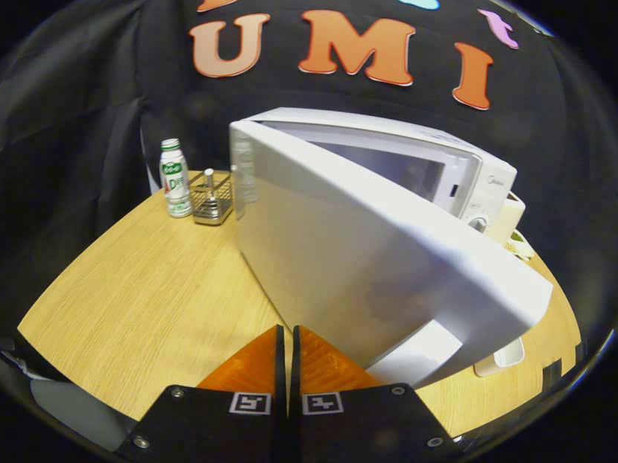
depth to the point at column 194, row 77 (cm) = 60.0
estimated depth of the point at column 477, row 227 (cm) = 30.3
the point at column 127, row 202 behind the point at column 459, row 140 (depth) (cm) = 39.6
depth reading for the swung-open microwave door at column 370, row 264 (cm) = 13.1
